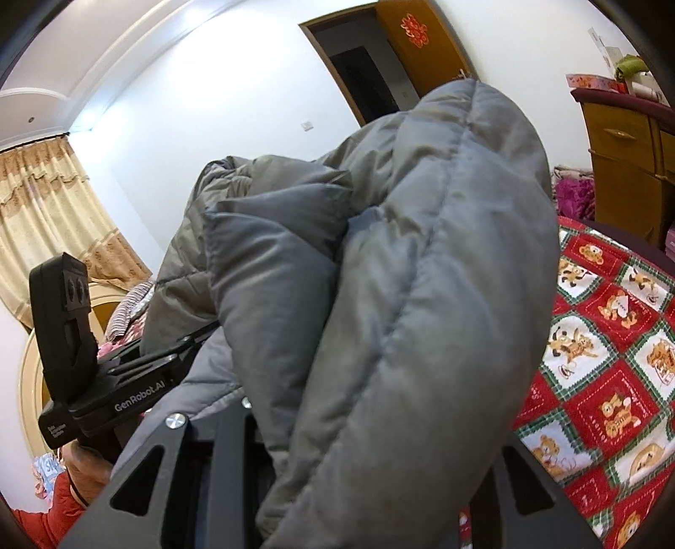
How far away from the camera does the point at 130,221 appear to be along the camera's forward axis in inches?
74.88

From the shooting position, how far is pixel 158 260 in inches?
83.87

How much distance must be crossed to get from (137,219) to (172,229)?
40.6 cm

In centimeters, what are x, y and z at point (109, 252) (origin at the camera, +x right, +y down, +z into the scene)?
(-180.9, -30.4, 153.8)

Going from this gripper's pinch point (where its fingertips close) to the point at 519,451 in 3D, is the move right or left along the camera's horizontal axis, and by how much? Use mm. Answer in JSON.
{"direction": "right", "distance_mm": 50}

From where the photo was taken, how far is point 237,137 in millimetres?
1895

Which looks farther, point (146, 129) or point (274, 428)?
point (146, 129)

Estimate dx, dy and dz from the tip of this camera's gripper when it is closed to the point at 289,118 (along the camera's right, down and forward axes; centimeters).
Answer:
(-36.0, -150.7, 173.8)

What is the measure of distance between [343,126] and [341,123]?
3.5 cm

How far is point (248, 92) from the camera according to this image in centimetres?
168.4

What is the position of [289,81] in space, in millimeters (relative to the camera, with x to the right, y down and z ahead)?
(-357, -1777, 1680)

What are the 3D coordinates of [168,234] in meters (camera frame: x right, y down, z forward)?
(-1.660, -0.569, 2.246)

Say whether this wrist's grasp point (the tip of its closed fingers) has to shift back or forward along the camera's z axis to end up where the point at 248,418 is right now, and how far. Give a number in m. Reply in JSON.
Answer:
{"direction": "back", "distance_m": 0.060}

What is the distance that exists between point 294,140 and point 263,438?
235.7 centimetres

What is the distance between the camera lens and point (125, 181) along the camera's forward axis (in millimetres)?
1859

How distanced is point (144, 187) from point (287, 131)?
1503mm

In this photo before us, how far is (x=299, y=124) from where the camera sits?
1911 mm

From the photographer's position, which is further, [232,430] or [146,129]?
[146,129]

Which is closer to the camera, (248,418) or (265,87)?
(248,418)

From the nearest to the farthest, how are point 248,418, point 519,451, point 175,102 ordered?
1. point 519,451
2. point 248,418
3. point 175,102

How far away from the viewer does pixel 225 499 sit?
0.135ft

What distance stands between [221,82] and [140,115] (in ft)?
2.863

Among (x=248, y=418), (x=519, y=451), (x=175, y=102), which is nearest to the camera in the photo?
(x=519, y=451)

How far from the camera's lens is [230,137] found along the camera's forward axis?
1.883m

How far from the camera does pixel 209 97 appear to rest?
5.372 feet

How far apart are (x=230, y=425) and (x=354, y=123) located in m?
2.427

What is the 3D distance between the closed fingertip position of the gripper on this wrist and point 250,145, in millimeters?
2347
